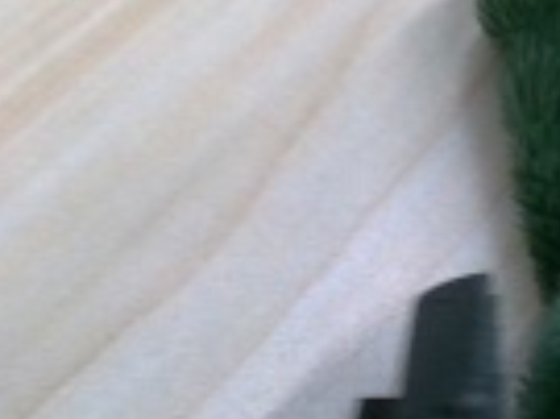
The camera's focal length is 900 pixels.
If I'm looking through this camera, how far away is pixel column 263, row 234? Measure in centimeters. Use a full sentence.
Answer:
The depth at pixel column 263, row 234 is 13.1 centimetres.
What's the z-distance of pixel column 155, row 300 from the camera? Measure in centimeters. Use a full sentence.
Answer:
Pixel column 155, row 300 is at a depth of 12.8 centimetres.
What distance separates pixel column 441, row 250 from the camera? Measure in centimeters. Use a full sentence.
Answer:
Pixel column 441, row 250 lies at roughly 12.6 centimetres from the camera.
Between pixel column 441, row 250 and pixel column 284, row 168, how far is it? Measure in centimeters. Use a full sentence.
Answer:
A straight line from pixel column 284, row 168 to pixel column 441, row 250 would be 2.7 centimetres long.
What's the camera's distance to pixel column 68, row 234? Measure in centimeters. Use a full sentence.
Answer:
Pixel column 68, row 234 lies at roughly 13.5 centimetres from the camera.
